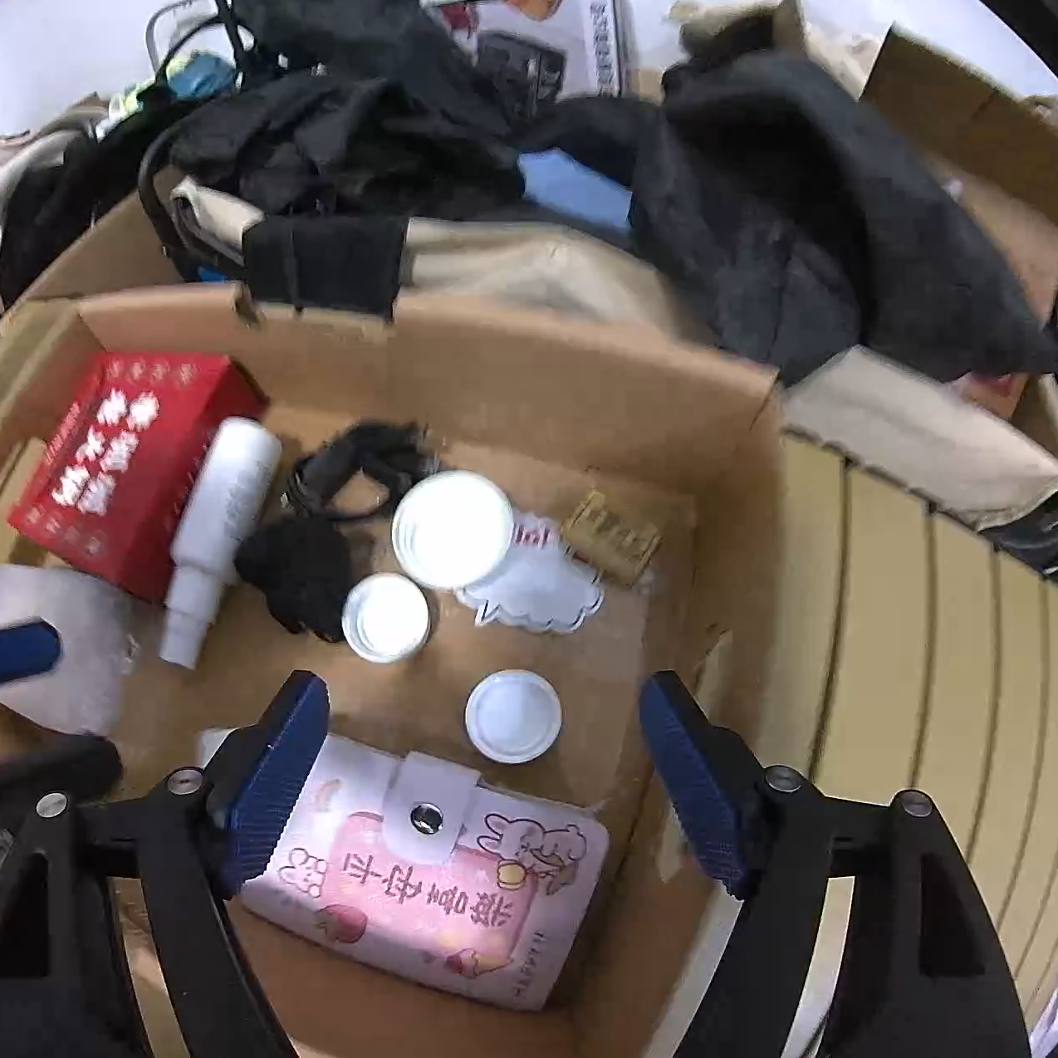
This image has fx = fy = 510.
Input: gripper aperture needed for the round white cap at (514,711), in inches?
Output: 1.2 inches
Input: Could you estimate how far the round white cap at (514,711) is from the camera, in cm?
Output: 15.7 centimetres
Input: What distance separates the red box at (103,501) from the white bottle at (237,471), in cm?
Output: 6.6 centimetres
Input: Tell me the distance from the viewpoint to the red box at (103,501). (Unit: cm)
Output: 16.7 centimetres
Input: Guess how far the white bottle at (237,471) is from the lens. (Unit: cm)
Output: 17.4 centimetres
